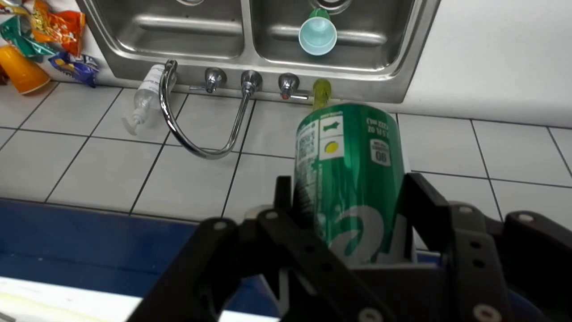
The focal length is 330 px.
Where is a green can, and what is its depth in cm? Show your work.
Location: (353, 179)
Endpoints: (294, 189), (403, 180)
Span in pixels = sqrt((403 - 294)**2 + (189 - 180)**2) = 109 px
Real span ~ 5.0 cm
Distance = focal length * real span / span in pixels = 330 * 5.0 / 109 = 15.1 cm
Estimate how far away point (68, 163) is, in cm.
80.2
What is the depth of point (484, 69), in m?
0.789
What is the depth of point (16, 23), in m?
0.802
